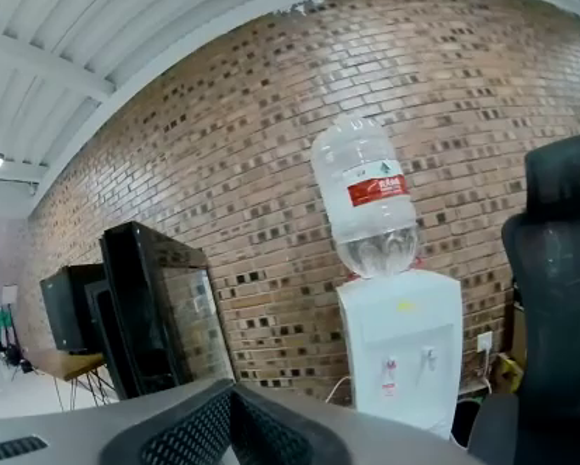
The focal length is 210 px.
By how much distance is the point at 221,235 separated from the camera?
1.072 m

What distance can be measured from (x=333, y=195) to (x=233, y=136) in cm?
71.6

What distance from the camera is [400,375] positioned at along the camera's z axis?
18.46 inches

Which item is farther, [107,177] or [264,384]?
[107,177]

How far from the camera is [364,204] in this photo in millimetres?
566

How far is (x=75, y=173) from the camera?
53.46 inches

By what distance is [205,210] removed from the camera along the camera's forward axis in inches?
43.10

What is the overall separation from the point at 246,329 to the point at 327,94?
4.149 feet

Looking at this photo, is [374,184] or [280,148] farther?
[280,148]

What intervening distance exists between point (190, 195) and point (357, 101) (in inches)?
38.97

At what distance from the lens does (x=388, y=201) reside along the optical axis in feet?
1.831

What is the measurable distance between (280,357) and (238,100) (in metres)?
1.408

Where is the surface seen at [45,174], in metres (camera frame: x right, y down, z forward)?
(-2.800, -0.889, 1.485)

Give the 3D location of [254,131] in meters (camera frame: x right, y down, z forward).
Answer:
(-0.160, -0.528, 1.072)

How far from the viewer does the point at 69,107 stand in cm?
126.0

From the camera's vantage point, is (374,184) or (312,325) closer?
(374,184)

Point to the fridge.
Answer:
(145, 301)

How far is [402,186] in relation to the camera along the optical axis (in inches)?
22.62
